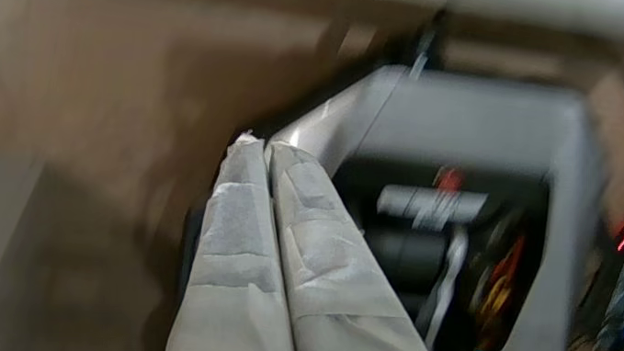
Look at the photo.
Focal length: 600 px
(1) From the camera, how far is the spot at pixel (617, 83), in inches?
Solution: About 40.2 in.
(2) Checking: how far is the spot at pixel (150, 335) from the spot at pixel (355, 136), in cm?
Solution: About 60.3 cm.
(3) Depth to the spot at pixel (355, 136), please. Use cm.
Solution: About 69.3 cm.
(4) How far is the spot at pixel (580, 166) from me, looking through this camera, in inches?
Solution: About 30.2 in.
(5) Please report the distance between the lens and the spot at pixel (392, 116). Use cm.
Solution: About 69.0 cm.
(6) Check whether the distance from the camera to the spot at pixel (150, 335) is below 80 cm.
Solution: No.
